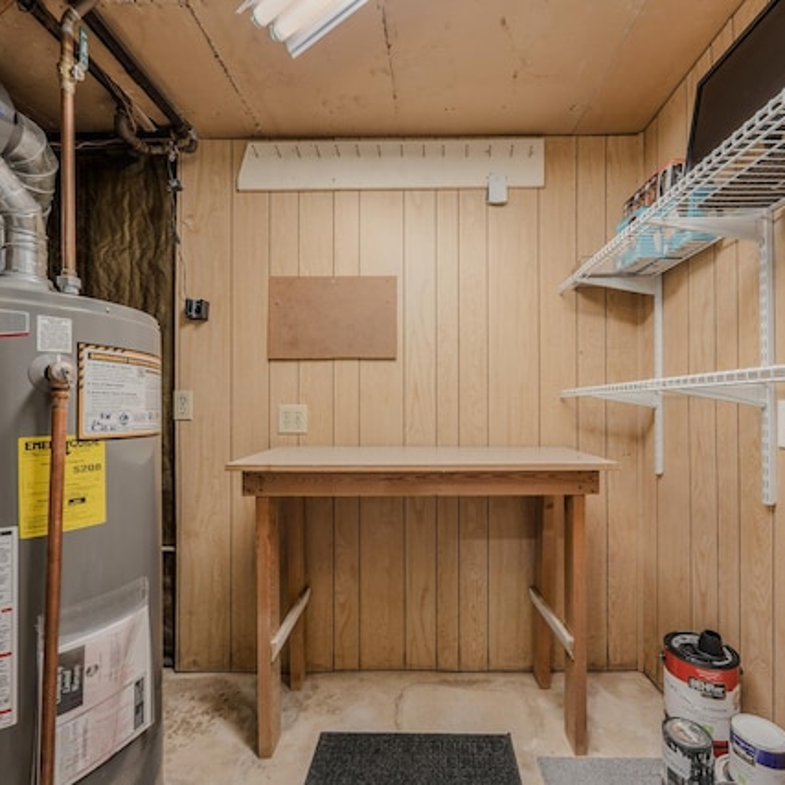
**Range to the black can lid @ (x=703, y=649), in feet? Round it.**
4

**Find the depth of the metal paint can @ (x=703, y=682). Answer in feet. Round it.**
4

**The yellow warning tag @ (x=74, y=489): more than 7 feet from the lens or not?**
no

